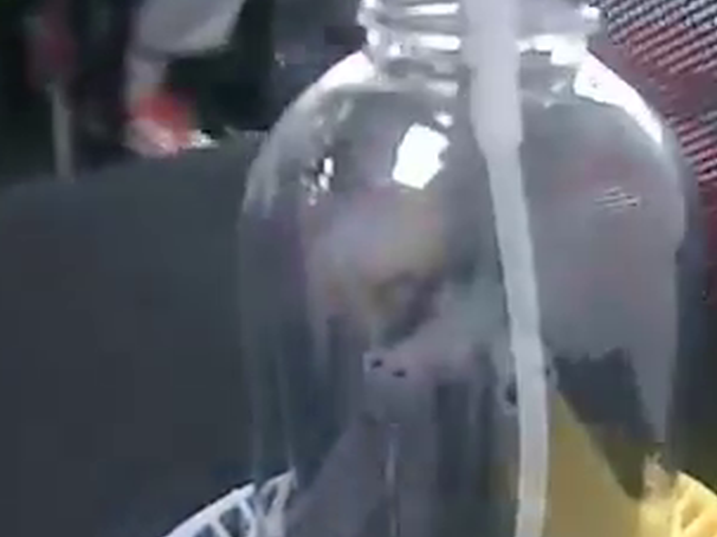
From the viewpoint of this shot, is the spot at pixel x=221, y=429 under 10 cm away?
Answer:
nope
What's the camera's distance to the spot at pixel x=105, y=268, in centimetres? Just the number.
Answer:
39.5
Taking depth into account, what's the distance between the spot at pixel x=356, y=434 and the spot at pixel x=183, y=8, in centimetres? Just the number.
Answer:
174.2
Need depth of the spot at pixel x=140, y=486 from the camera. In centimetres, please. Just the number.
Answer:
30.4
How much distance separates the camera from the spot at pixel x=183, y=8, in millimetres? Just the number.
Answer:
1763
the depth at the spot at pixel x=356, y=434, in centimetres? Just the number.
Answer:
9.7
